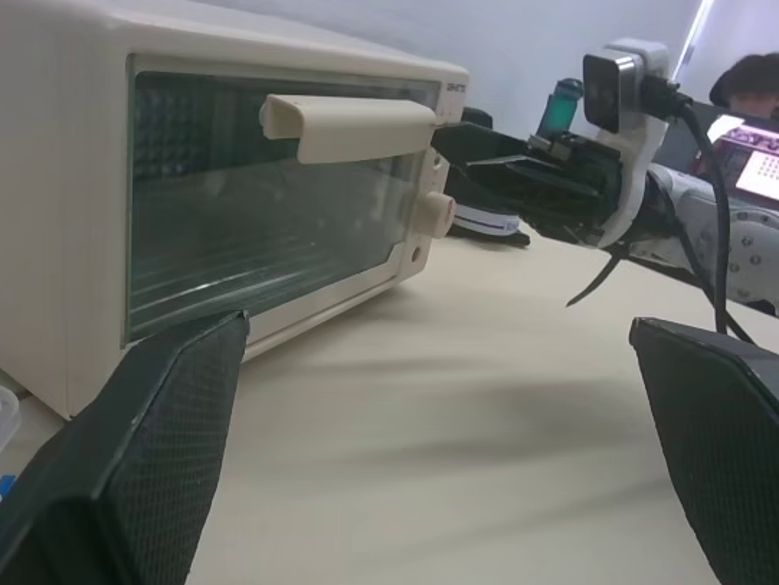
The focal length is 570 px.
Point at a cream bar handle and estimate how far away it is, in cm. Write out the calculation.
Position in the image: (339, 130)
Edges: (346, 161), (349, 99)
Size in pixels = √((349 - 346)² + (161 - 99)²) = 62 px
Actual size ≈ 3.0 cm
Depth = focal length × actual size / size in pixels = 570 × 3.0 / 62 = 27.6 cm
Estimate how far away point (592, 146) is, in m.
0.321
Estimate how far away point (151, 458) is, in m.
0.064
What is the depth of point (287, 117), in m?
0.251
